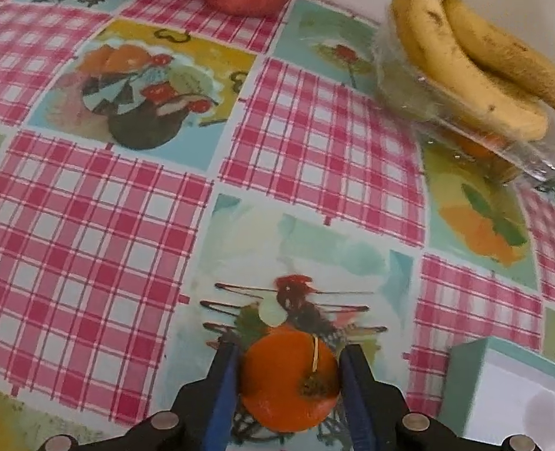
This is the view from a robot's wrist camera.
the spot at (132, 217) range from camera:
16.6 cm.
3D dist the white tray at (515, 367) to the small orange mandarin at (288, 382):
17.6 cm.
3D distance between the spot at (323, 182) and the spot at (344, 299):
6.7 cm.
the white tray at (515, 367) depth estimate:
18.3 cm.
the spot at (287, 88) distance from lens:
23.5 cm.
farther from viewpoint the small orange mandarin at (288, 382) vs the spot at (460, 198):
The spot at (460, 198).
